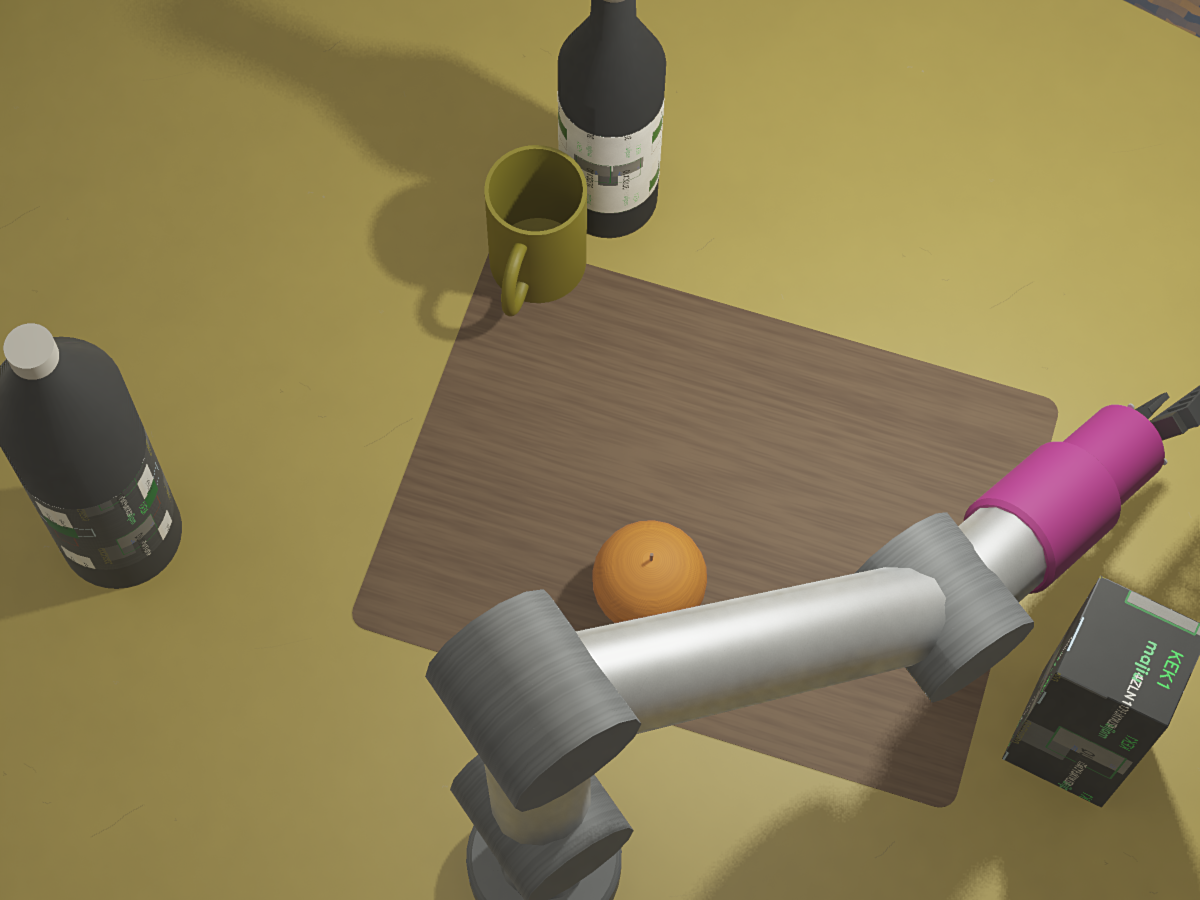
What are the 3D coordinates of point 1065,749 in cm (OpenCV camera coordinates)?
(30.9, 19.9, 155.9)

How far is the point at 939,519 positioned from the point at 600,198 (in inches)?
17.01

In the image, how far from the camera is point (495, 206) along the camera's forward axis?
5.695 ft

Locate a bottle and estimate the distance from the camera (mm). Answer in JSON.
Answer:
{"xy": [85, 458], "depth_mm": 1471}

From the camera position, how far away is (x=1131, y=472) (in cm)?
151.7

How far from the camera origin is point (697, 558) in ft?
5.34

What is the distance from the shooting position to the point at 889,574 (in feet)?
4.59

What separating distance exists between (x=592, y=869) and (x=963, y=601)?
0.952 ft

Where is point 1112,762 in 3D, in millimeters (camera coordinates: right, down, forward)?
(335, 205, 1537)

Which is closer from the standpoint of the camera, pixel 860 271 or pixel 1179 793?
pixel 1179 793

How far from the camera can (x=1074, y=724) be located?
4.960ft

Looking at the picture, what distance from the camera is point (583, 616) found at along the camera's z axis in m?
1.67

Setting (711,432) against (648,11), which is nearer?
(711,432)

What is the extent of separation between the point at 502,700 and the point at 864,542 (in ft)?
1.81

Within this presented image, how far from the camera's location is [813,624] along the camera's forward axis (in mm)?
1336

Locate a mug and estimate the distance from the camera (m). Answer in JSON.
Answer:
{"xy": [536, 204], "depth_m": 1.774}

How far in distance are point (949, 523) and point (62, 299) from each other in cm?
71.8

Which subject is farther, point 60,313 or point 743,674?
point 60,313

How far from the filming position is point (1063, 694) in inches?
58.14
